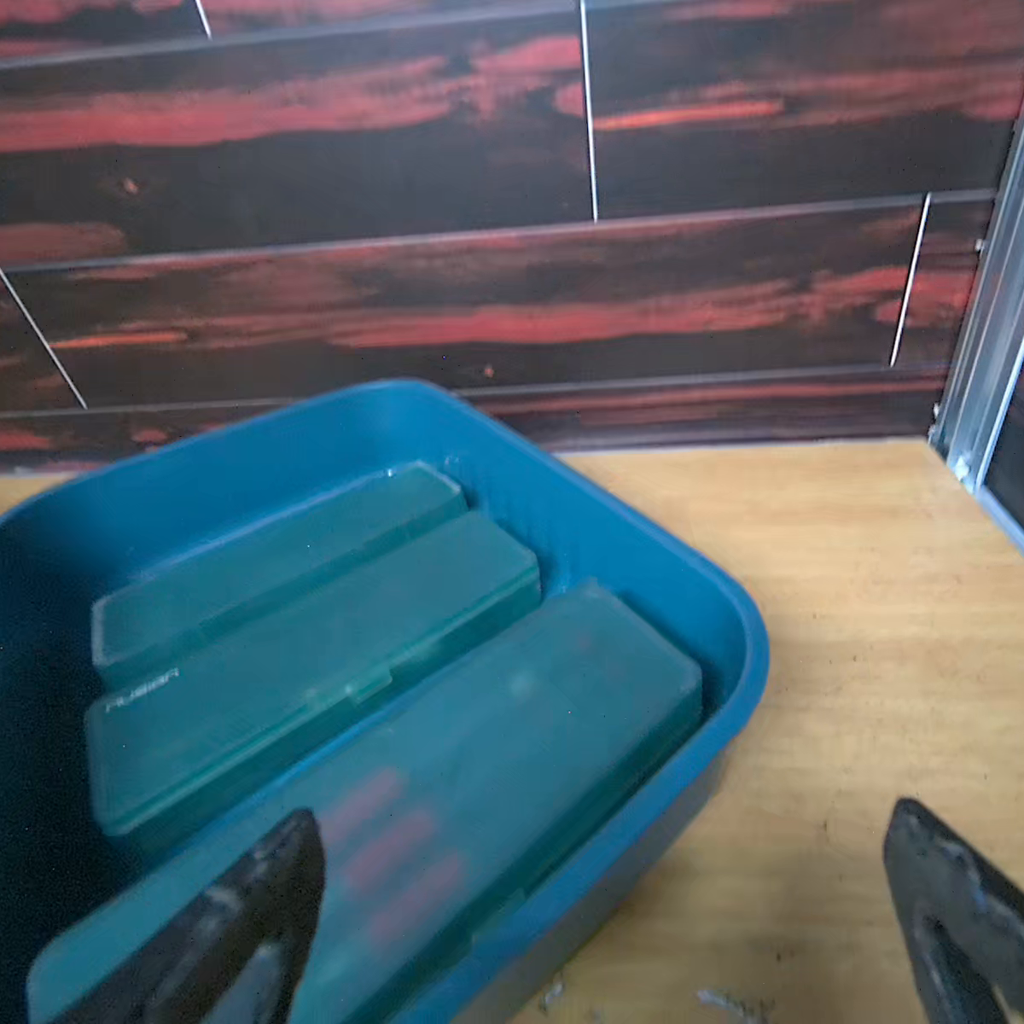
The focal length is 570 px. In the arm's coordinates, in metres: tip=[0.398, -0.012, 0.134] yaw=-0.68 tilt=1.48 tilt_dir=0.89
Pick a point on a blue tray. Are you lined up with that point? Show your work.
Blue tray: at (2, 865)
Where the gripper would land if lowered vertically: below the picture
Offset right in the picture ≈ -0.190 m
Offset up in the picture ≈ 0.041 m
Picture right, in the arm's axes = (cos(yaw), sin(yaw)) = (cos(-0.68), sin(-0.68)) = (0.778, -0.629)
Picture up, in the arm's axes = (-sin(yaw), cos(yaw)) = (0.629, 0.778)
Move = offset right × picture right + offset up × picture up = -0.190 × (0.778, -0.629) + 0.041 × (0.629, 0.778) = (-0.122, 0.151) m
New position = tip + move = (0.398, -0.012) + (-0.122, 0.151) = (0.276, 0.139) m
Length of the move = √((-0.122)² + 0.151²) = 0.194 m
Lined up (within 0.02 m)? 0.194 ≥ 0.02, so no
